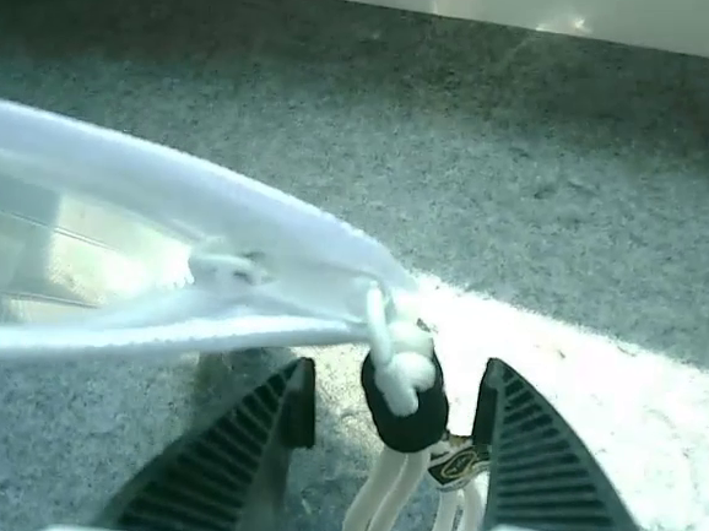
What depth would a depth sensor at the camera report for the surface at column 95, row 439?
Its depth is about 26.9 cm.
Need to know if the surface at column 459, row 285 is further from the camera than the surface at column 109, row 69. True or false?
false
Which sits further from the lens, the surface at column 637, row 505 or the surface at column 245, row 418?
It would be the surface at column 637, row 505.
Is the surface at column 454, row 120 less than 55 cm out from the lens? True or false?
true
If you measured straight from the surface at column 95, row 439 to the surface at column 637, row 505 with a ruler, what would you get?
It's about 24.4 cm.
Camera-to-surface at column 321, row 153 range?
Looks like 35.4 cm.
